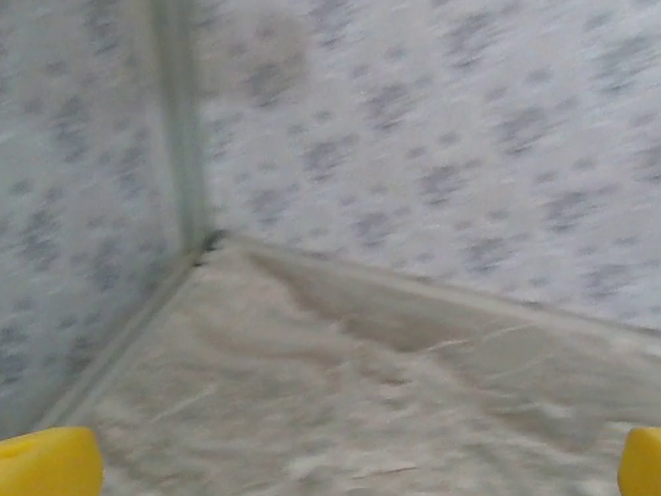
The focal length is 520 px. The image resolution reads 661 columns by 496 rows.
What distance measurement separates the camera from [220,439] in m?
0.369

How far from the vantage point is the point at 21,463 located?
76 mm

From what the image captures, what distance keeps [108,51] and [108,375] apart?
25.6 cm

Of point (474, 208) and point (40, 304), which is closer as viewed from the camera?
point (40, 304)

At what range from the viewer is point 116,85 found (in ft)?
1.427

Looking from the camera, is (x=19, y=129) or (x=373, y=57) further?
(x=373, y=57)

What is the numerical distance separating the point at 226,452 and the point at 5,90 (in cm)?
27.7

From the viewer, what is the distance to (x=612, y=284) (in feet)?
1.589

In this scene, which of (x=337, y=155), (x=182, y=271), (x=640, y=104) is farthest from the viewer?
(x=182, y=271)

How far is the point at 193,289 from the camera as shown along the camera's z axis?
1.637ft

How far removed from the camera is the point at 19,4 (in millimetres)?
334

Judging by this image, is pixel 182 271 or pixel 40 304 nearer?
pixel 40 304

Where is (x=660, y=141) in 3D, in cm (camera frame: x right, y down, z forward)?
(26.4, -8.5, 40.4)

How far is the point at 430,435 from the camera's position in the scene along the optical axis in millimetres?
379

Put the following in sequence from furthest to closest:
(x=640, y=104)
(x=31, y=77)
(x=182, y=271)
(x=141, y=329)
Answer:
(x=182, y=271) > (x=141, y=329) > (x=640, y=104) > (x=31, y=77)

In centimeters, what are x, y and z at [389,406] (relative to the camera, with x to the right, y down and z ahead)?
(4.6, 12.3, 39.9)

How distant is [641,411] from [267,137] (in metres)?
0.409

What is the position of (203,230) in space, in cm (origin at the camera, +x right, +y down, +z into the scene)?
(-14.1, -2.0, 58.8)

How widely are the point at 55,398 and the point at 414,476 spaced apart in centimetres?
30.7

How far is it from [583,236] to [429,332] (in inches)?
6.56

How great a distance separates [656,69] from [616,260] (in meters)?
0.172

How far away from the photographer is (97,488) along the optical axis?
9.5 centimetres

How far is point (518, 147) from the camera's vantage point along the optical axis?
44.3cm
